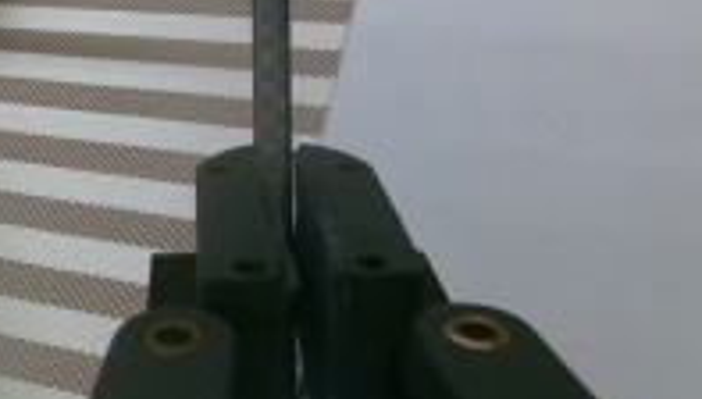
Find the depth of the surface at (233, 23).
(A) 20.9 inches
(B) 10.4 inches
(B)
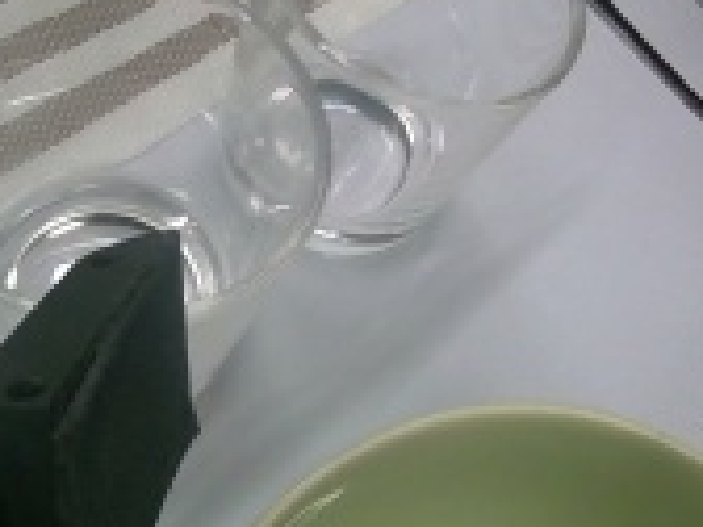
Find the depth of the surface at (161, 202).
(A) 9.5 inches
(B) 4.5 inches
(A)
